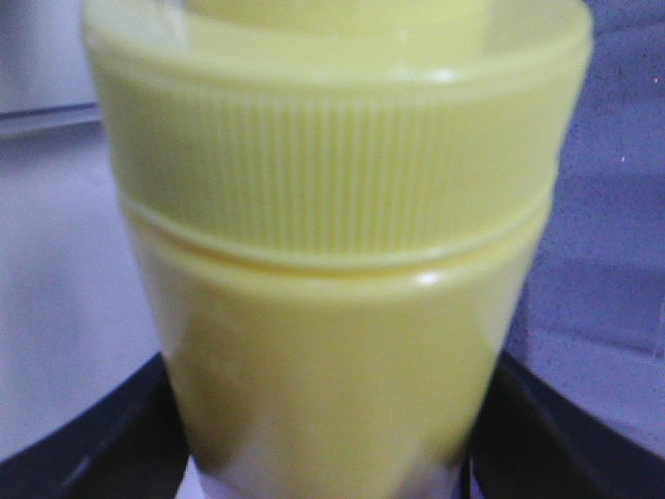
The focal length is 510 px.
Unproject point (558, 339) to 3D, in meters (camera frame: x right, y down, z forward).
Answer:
(0.150, 0.067, 0.338)

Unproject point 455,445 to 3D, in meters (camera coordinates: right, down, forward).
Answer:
(0.018, 0.029, 0.072)

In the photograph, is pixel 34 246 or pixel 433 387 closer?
pixel 433 387

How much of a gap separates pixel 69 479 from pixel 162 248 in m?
0.029

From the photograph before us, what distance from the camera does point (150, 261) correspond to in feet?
0.225

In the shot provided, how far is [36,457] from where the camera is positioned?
6.6cm

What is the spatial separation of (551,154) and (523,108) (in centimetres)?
1.5

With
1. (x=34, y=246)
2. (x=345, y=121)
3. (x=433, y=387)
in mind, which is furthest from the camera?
(x=34, y=246)

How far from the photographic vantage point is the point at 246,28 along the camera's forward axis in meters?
0.067

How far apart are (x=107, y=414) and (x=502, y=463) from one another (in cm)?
5.6

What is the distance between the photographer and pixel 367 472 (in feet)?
0.251

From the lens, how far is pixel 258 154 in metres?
0.052

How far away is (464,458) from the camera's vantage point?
6.9 cm

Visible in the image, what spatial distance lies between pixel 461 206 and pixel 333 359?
0.024m

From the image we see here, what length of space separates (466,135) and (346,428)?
0.136ft

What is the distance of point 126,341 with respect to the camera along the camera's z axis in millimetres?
220

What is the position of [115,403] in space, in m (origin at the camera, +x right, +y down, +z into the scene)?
(-0.033, 0.025, 0.079)

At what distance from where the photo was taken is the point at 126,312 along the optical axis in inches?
8.58

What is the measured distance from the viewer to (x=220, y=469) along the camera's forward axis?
68 mm

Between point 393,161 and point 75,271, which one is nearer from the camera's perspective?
point 393,161

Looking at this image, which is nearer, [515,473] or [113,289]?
[515,473]

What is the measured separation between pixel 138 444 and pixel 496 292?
0.189 feet

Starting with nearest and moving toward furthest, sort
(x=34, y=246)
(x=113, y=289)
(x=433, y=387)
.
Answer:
1. (x=433, y=387)
2. (x=34, y=246)
3. (x=113, y=289)
